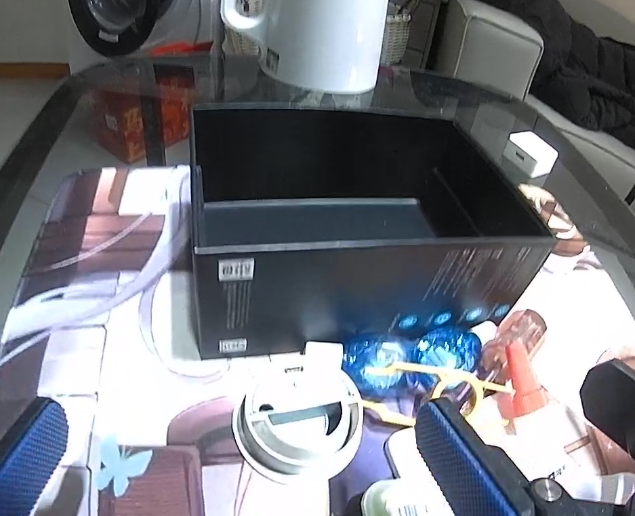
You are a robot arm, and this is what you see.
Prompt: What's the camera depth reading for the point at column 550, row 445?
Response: About 162mm.

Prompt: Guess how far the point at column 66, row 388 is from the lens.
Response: About 161mm.

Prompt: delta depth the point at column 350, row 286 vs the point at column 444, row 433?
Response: About 74mm.

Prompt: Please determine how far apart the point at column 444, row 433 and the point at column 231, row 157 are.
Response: About 195mm.

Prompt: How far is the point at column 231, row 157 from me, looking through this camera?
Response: About 238mm.

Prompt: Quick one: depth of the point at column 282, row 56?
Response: About 431mm.

